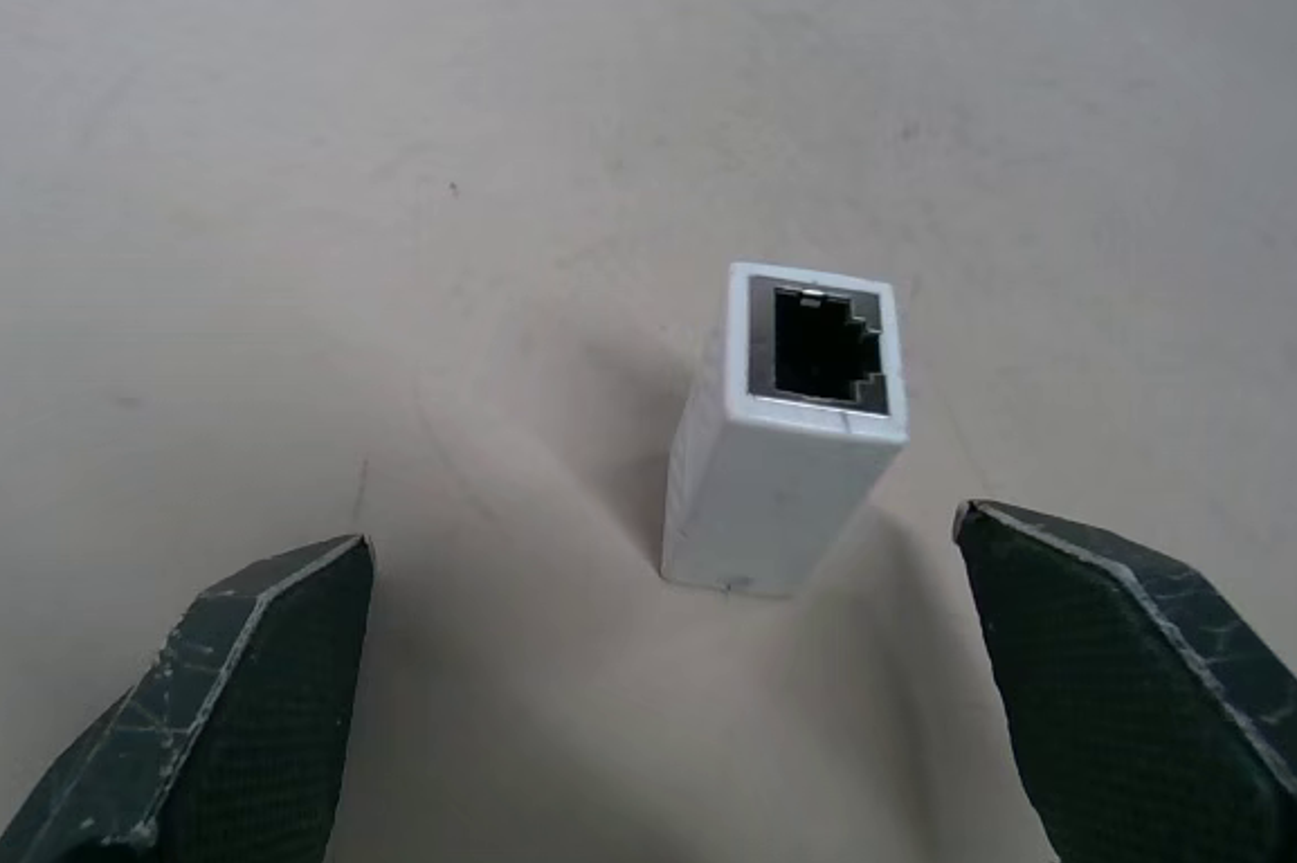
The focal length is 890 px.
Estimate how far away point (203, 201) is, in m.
0.13
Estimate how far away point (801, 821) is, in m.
0.09
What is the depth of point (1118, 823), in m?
0.07
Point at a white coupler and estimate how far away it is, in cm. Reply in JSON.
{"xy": [790, 428], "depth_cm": 8.1}
